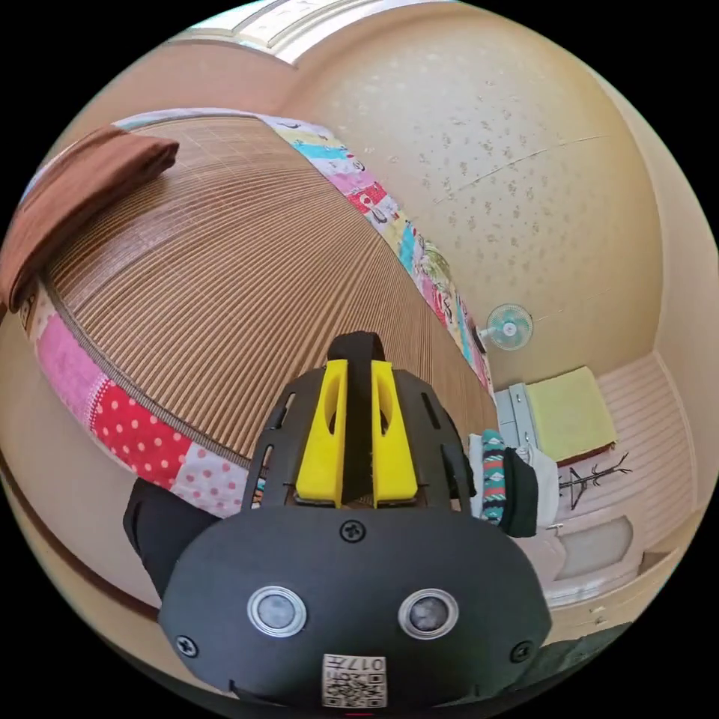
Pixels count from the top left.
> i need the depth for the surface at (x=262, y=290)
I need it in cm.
About 33.6 centimetres
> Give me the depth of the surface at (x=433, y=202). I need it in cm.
About 136.1 centimetres
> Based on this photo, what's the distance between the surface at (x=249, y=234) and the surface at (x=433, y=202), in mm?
About 1689 millimetres
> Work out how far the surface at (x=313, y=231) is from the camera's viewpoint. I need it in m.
About 0.503 metres
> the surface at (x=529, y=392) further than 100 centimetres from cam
Yep
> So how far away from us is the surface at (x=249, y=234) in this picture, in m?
About 0.340 metres
